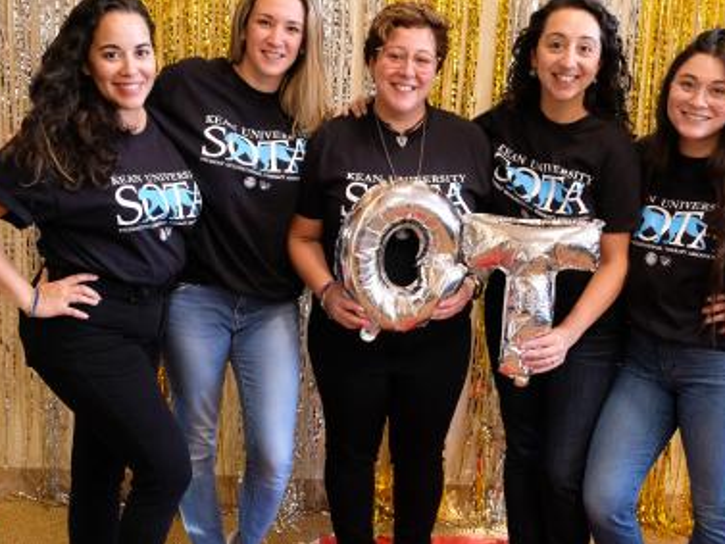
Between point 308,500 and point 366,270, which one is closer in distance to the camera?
point 366,270

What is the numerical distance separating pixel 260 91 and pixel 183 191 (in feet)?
1.00

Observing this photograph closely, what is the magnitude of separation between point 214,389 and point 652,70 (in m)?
1.51

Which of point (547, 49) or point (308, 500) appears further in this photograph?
point (308, 500)

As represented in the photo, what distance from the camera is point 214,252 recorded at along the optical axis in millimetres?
2182

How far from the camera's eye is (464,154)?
2148 millimetres

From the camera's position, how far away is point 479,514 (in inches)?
122

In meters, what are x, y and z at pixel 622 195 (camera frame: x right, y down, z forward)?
(0.54, -0.16, 2.09)

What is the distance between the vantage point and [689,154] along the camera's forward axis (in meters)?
2.12

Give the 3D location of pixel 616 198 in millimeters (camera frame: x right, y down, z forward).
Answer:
(528, -152, 2095)

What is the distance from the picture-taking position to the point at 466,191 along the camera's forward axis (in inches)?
83.9

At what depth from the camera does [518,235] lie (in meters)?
2.02

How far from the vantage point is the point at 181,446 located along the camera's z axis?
2.09m

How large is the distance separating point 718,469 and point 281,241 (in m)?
1.06

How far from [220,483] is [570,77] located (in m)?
1.74

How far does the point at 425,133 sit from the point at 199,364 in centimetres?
71

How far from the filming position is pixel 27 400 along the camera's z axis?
10.0ft

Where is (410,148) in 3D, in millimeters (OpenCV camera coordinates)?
(101, -259, 2114)

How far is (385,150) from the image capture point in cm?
211

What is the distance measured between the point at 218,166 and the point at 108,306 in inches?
14.9

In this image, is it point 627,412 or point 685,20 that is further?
point 685,20
